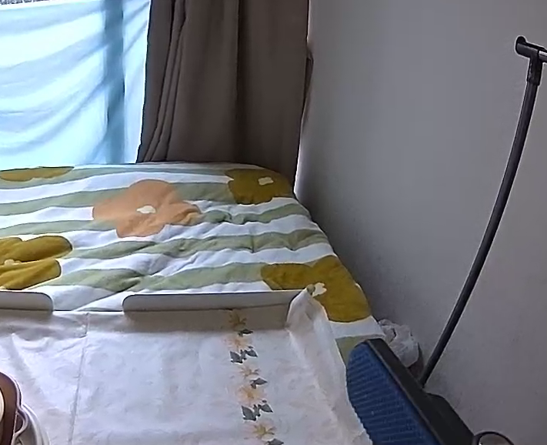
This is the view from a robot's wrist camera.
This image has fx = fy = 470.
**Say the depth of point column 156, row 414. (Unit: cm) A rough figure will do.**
The depth is 50 cm.

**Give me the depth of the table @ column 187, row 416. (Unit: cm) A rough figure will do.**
51 cm or so.

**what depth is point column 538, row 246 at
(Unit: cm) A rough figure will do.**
About 72 cm from the camera.

